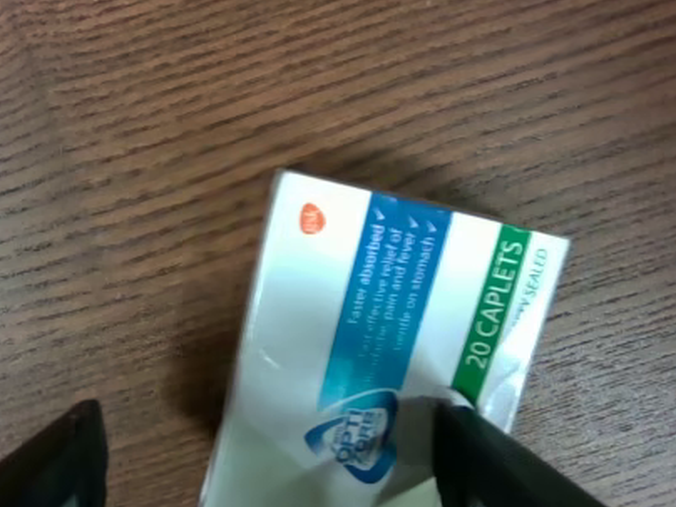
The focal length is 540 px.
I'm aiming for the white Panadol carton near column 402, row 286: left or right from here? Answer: My answer: right.
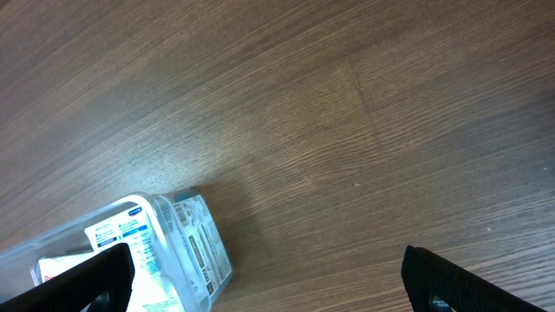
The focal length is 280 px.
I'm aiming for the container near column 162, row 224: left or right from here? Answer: My answer: left.
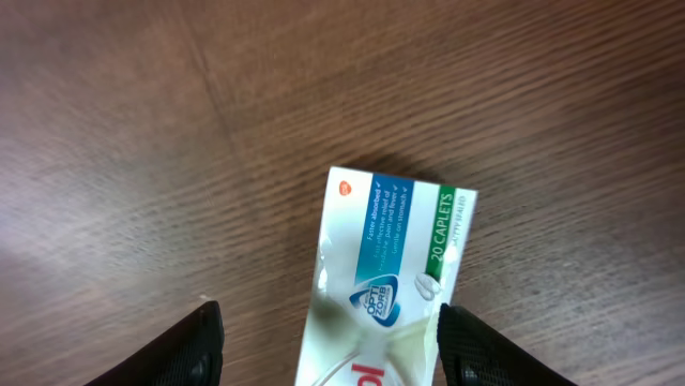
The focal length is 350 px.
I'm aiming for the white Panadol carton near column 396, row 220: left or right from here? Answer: My answer: right.
